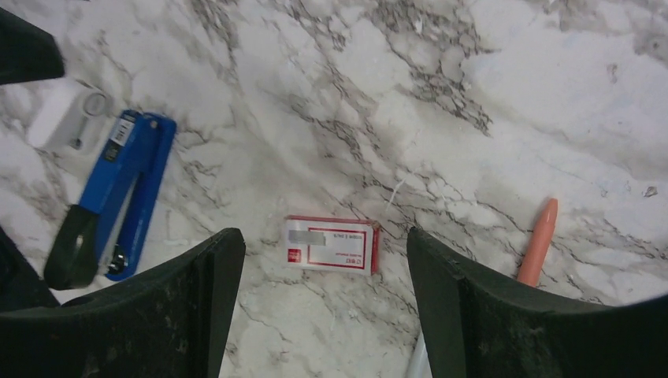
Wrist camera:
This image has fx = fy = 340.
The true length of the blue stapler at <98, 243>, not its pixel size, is 14 centimetres.
